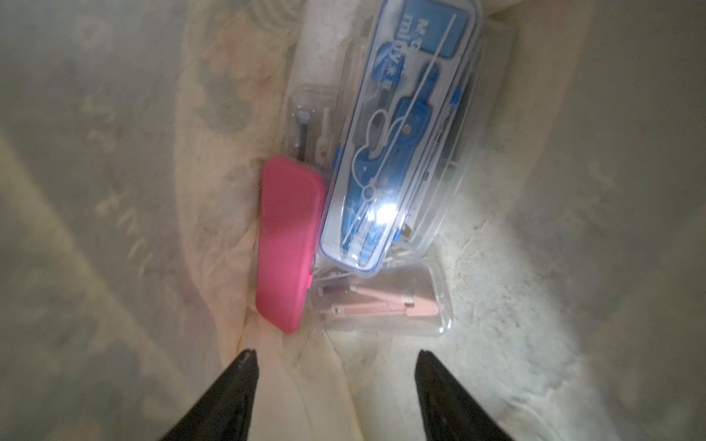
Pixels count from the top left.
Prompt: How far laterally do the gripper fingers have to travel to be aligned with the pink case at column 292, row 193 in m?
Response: left 0.037

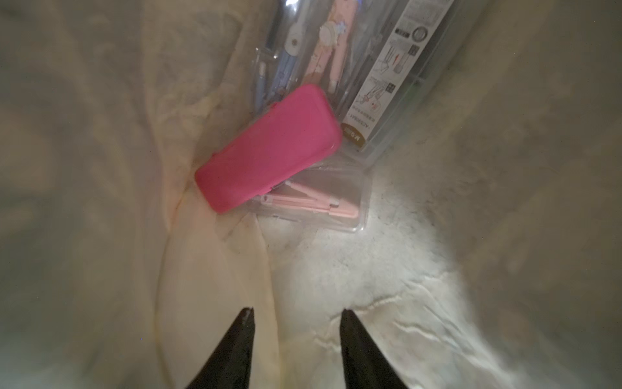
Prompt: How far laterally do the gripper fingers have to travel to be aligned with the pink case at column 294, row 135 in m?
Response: left 0.007

